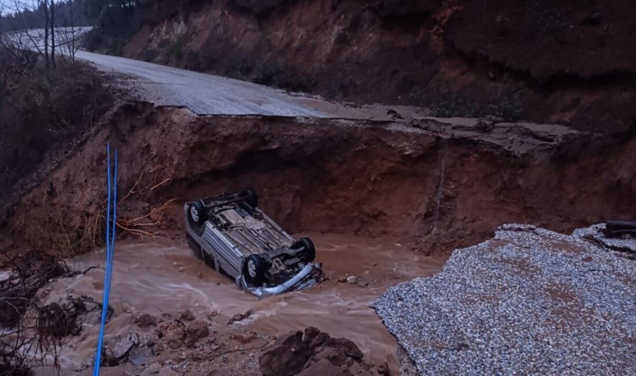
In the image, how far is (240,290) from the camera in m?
8.05

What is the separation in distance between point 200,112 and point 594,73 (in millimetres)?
7857

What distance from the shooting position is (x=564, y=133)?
1040 cm

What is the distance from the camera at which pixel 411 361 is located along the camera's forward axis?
15.1 feet

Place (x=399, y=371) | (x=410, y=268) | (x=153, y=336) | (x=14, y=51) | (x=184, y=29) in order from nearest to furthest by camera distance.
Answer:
(x=399, y=371) → (x=153, y=336) → (x=410, y=268) → (x=14, y=51) → (x=184, y=29)

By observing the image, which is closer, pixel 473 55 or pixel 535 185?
pixel 535 185

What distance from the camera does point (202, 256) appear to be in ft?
30.2

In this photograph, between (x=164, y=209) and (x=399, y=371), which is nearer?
(x=399, y=371)

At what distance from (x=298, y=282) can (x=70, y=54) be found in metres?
12.0

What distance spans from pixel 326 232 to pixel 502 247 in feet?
16.4

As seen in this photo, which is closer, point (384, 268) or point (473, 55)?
point (384, 268)

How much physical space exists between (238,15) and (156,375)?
57.0ft

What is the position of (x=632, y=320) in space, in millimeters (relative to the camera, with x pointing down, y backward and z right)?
(1231, -5191, 2933)

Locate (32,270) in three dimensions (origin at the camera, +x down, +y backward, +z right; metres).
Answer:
(1.28, -8.65, -4.44)

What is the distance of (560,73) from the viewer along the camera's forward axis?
38.1 feet

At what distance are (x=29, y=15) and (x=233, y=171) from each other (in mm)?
18176

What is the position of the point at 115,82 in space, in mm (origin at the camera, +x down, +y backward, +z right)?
(-2485, -13125, -4773)

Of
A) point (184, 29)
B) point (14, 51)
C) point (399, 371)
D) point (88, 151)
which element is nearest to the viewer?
point (399, 371)

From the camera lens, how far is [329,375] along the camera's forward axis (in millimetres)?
4125

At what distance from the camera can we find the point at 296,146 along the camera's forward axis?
11.0 m

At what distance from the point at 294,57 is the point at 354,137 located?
6.96m

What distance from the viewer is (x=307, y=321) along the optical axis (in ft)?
21.1

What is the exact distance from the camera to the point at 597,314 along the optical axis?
17.4 ft
